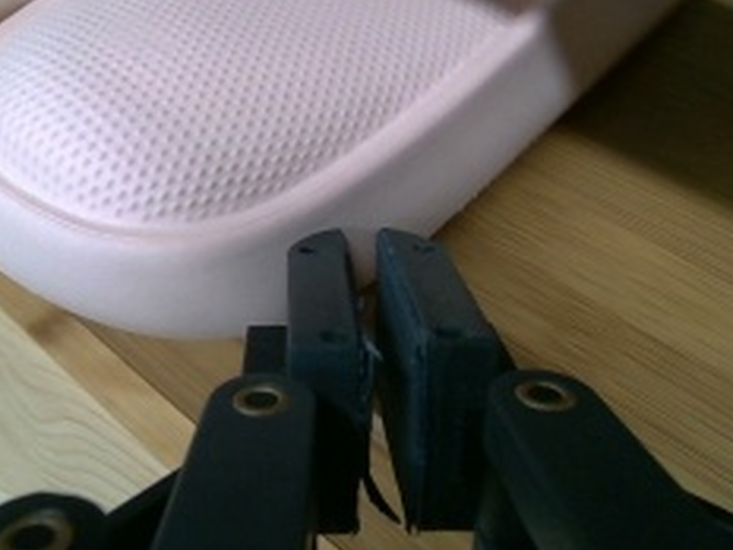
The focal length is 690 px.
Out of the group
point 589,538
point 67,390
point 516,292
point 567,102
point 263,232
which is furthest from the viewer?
point 67,390

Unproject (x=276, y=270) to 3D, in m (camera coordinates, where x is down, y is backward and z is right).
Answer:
(-0.001, -0.114, -0.015)

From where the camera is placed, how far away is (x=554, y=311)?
130 millimetres

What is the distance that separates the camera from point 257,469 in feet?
0.201

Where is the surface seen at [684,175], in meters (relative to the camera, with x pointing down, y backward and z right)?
(-0.021, -0.152, 0.067)

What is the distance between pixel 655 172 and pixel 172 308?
106 millimetres

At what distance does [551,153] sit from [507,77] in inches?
0.95

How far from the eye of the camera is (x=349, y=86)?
0.471 ft

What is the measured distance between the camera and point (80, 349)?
31.6 centimetres

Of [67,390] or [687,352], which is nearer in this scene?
[687,352]

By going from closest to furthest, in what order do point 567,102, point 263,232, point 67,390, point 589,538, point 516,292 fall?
point 589,538
point 263,232
point 516,292
point 567,102
point 67,390

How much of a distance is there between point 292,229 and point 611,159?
79mm

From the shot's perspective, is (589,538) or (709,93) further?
(709,93)

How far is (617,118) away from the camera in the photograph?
0.529 ft

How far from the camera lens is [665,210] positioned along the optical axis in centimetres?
14.6

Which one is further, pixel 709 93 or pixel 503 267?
pixel 709 93

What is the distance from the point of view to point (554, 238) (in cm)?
14.0

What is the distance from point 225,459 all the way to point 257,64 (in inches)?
4.35

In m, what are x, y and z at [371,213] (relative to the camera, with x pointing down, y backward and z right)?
(-0.011, -0.120, 0.001)

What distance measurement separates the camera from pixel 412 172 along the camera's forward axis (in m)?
0.123

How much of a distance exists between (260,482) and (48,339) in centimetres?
29.6

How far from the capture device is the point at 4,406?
0.305m

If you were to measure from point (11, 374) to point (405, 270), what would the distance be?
11.27 inches
